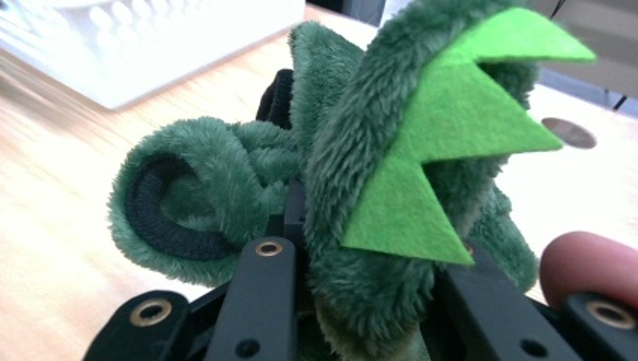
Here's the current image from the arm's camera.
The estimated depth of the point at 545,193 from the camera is 0.241 m.
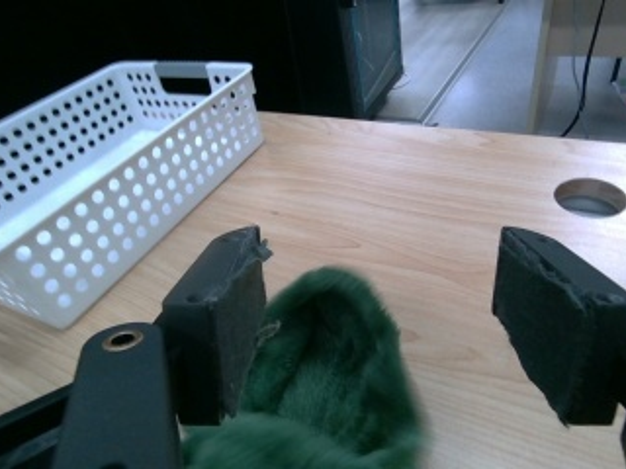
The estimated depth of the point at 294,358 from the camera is 0.227 m.
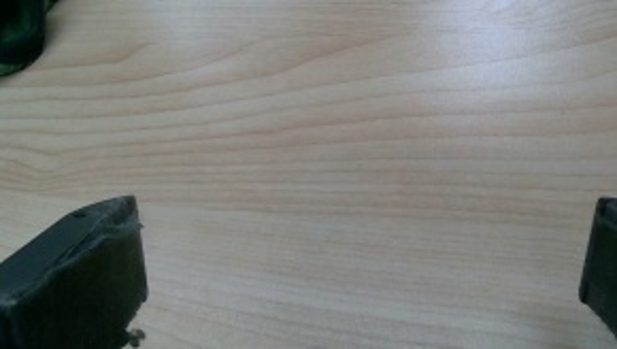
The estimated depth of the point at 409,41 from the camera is 0.179 m.
